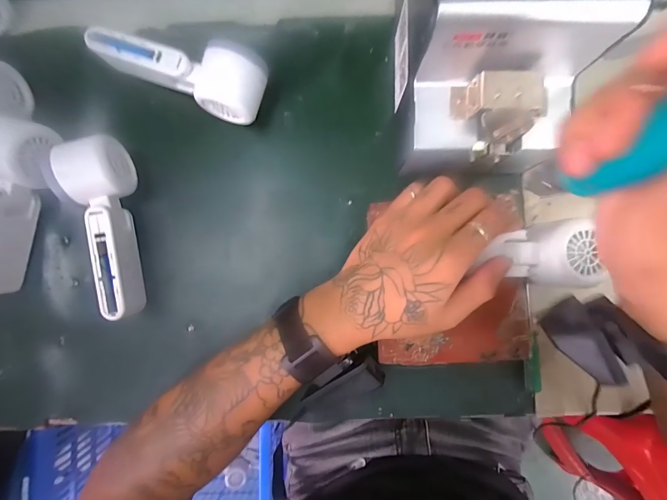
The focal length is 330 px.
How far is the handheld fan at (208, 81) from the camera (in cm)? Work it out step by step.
Opposite edges: (86, 29), (258, 112)
True size ≈ 18.1 cm
Apparent size = √((258 − 86)² + (112 − 29)²) = 191 px
Depth = focal length × true size ÷ apparent size = 330 × 18.1 ÷ 191 = 31.3 cm
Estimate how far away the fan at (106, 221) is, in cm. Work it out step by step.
Opposite edges: (82, 138), (141, 309)
True size ≈ 16.5 cm
Apparent size = √((141 − 82)² + (309 − 138)²) = 181 px
Depth = focal length × true size ÷ apparent size = 330 × 16.5 ÷ 181 = 30.1 cm
